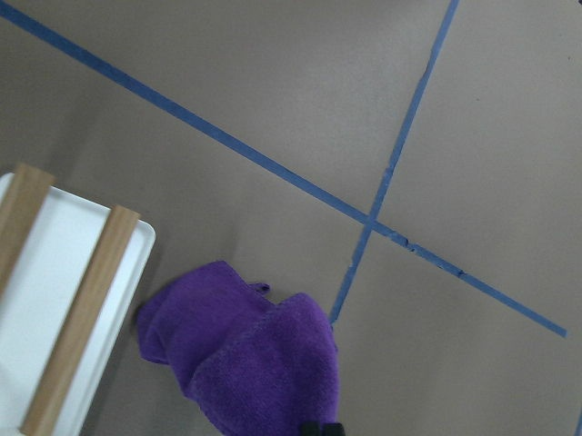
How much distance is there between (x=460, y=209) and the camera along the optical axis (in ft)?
1.519

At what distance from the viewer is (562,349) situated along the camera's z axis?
1.732 ft

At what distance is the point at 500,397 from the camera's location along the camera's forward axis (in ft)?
1.589

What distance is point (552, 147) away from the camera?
52.5 cm

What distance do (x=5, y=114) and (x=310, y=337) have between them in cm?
26.0

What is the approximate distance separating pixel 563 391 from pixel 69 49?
25.50 inches

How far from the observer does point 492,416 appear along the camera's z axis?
18.85 inches

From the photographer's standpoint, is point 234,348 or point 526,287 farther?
point 526,287

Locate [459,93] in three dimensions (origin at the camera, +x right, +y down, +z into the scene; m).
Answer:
(0.184, -0.140, 0.464)

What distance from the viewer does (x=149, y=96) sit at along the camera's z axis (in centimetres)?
33.4

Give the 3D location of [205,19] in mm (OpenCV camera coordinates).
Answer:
(-71, -168, 352)

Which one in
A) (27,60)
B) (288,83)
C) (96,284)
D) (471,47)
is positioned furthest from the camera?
(471,47)

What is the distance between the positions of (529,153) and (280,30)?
33.5 centimetres

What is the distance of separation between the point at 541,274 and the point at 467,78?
25.3cm

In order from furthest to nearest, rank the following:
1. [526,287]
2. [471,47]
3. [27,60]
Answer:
[526,287] > [471,47] > [27,60]

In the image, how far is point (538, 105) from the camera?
0.515m

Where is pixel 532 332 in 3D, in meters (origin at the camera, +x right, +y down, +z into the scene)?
(0.289, 0.135, 0.507)

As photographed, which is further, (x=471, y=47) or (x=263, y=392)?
(x=471, y=47)

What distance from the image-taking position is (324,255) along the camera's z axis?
39.4 centimetres

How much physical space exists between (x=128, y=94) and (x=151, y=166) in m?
0.057

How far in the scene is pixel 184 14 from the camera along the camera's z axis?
1.132 feet

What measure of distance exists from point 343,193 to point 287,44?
14.4 cm
